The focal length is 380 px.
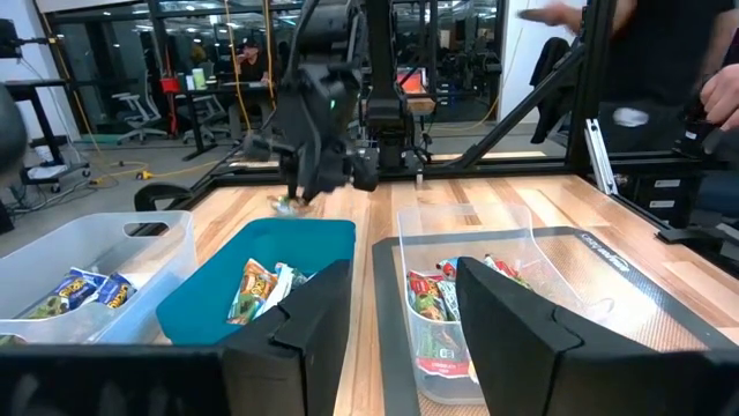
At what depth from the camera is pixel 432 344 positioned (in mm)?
281

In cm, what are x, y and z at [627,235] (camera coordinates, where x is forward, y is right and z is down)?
(50.3, 34.6, 3.2)

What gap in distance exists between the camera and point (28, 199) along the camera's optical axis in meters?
2.83

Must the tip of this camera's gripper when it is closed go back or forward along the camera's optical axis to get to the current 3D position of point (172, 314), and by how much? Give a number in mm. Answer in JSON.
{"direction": "forward", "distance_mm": 179}

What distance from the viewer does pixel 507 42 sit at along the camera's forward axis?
3.53m

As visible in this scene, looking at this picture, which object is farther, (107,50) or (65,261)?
(107,50)

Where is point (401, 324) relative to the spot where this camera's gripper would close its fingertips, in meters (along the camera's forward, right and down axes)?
(0.258, 0.018, 0.091)

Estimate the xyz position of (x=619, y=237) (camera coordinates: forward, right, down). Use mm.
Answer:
(497, 331, 35)

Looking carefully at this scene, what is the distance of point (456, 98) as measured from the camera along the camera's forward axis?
3.76 metres

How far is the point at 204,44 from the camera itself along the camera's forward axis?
352.6cm

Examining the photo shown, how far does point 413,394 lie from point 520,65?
3.88 meters

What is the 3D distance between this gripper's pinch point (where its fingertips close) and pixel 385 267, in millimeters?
353

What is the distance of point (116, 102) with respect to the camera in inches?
152.22

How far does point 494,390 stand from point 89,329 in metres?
0.32

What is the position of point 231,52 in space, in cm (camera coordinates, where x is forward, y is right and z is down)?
(350.8, -133.1, -150.0)

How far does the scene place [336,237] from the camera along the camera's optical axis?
42.8 centimetres

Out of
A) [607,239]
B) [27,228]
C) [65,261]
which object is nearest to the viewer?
[65,261]

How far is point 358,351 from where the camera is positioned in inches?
13.21

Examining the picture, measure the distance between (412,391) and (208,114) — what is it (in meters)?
4.06

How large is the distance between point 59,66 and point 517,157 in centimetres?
442.8

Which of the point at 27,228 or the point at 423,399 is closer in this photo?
the point at 423,399

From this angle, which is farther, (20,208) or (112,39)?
(112,39)

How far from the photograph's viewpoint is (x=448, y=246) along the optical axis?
493mm

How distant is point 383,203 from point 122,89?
4303 millimetres

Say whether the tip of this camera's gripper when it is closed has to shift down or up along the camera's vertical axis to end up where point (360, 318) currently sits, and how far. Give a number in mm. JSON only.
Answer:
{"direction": "down", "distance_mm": 88}

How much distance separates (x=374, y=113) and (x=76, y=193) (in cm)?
320.9

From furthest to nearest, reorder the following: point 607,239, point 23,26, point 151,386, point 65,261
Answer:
point 23,26
point 607,239
point 65,261
point 151,386
